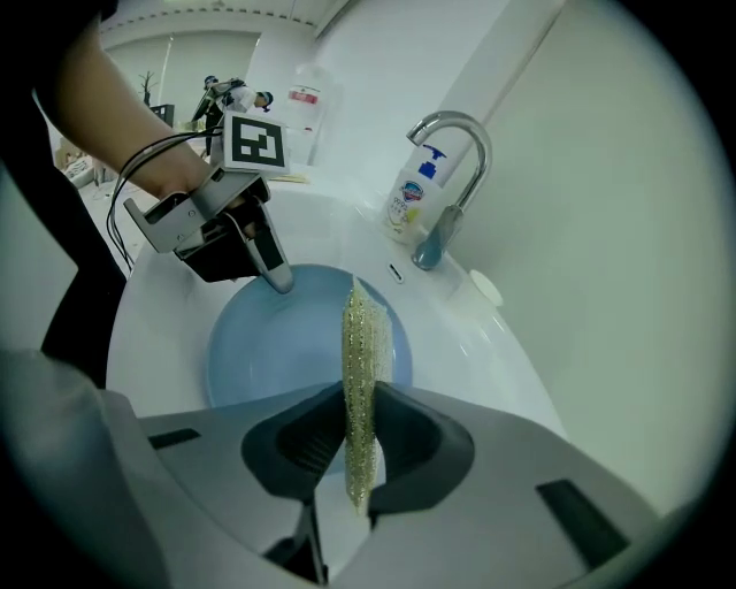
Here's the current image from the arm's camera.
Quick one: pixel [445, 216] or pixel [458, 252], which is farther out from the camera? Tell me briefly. For pixel [458, 252] versus pixel [445, 216], the deeper object is pixel [458, 252].
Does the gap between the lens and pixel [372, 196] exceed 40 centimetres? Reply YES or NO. YES
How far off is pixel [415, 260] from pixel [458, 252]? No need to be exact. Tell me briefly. The 3D distance between pixel [458, 252] and pixel [415, 260] comes to 21 centimetres.
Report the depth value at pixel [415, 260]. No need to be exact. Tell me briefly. The z-distance from the camera to pixel [415, 260] is 35 centimetres.
